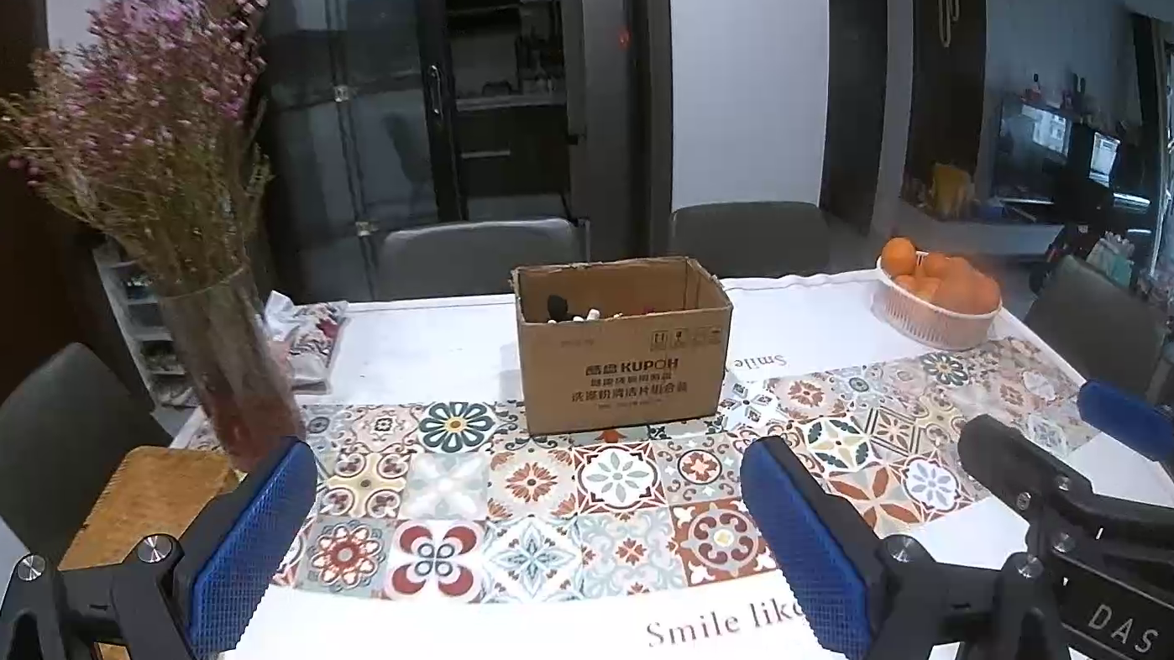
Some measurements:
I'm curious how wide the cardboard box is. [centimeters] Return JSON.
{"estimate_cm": 22.6}
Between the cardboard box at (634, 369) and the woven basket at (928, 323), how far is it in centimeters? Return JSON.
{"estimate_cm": 53.5}
